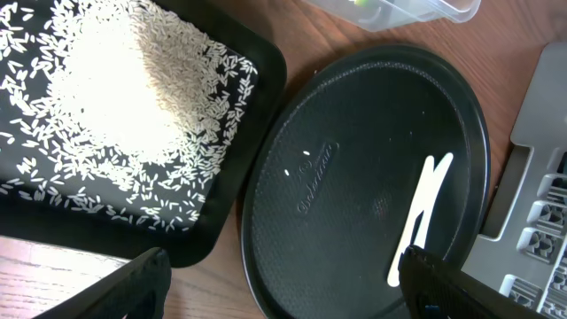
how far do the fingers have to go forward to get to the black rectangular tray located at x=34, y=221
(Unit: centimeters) 8.8
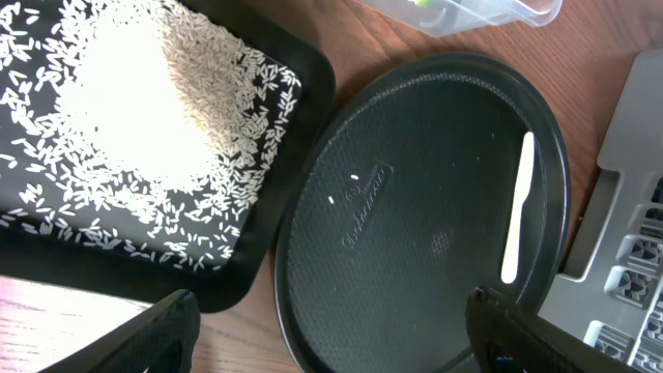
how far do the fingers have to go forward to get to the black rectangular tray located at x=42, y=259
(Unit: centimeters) 8.8
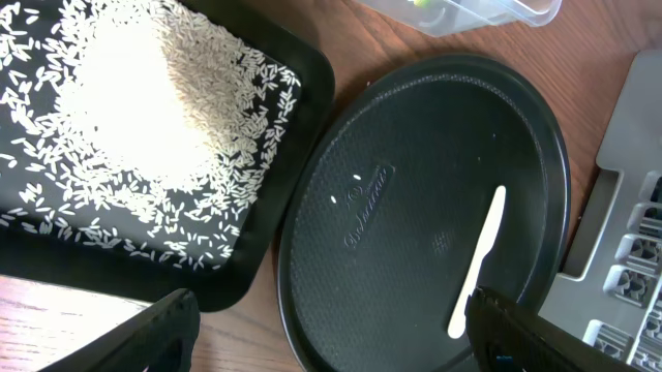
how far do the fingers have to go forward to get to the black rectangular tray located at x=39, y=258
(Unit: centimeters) 8.8
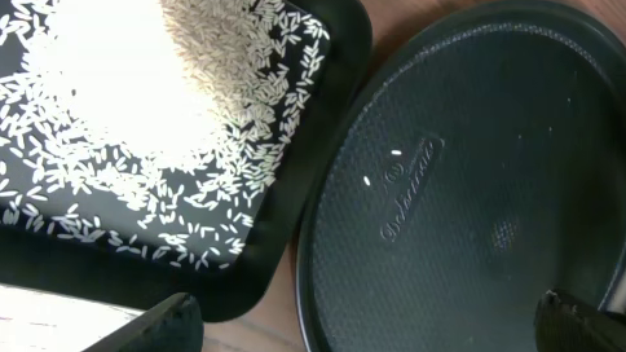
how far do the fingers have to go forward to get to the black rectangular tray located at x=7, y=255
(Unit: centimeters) 8.8
